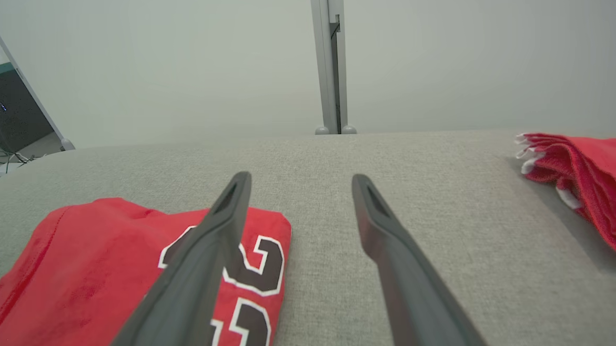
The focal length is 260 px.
(1) Estimate how far from the lens the spot at [570, 94] is. No need to be exact. Spell it out.
Solution: Fifty-three centimetres
(2) Between the spot at [322, 270] and the spot at [572, 5], which is at greater depth?
Solution: The spot at [572, 5]
(3) Okay, the spot at [131, 123] versus the spot at [460, 1]: which one's closer to the camera?
Solution: The spot at [460, 1]
